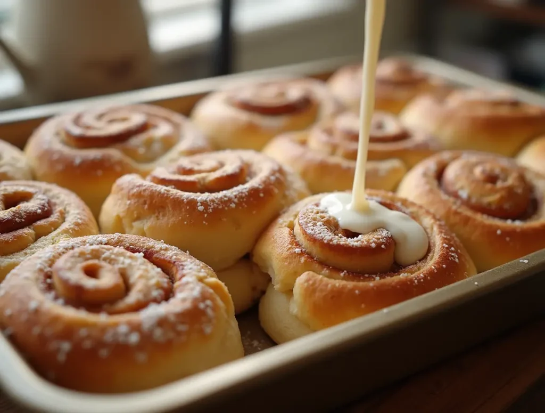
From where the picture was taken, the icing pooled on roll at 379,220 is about 36.7cm away.
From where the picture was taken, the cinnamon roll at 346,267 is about 35.3cm away.
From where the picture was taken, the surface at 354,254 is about 35.1cm away.
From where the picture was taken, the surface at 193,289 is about 32.4cm away.
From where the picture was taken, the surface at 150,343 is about 30.2cm away.
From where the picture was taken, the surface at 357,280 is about 34.8cm away.
